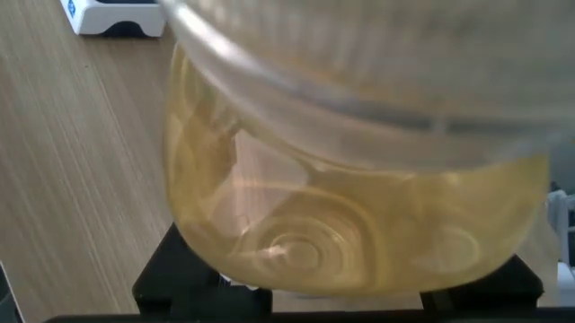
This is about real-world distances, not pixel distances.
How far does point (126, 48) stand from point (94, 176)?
18.9 cm

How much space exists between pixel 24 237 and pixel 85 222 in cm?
4.8

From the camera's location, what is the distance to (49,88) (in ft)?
1.061

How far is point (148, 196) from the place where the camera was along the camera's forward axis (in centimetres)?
35.0

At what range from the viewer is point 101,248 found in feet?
0.993

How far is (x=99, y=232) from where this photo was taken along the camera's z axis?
30.6 centimetres

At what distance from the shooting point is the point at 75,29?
35.6cm

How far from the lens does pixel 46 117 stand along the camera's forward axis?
311mm

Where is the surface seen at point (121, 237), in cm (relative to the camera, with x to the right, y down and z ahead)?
(-18.1, 8.5, 31.8)

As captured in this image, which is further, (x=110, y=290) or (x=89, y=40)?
(x=89, y=40)

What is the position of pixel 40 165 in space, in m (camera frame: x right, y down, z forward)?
(-0.249, 0.006, 0.294)

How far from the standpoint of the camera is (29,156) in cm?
29.1

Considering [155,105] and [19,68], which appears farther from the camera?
[155,105]

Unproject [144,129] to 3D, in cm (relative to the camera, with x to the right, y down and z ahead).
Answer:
(-18.4, -3.9, 37.7)

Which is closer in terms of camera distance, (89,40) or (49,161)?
(49,161)

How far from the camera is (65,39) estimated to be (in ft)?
1.158

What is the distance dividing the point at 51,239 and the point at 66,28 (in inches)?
10.10

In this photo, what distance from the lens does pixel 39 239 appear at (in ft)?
0.899

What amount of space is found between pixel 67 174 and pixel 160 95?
157 mm

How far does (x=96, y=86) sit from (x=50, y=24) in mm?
88

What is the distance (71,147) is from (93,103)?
0.206 feet
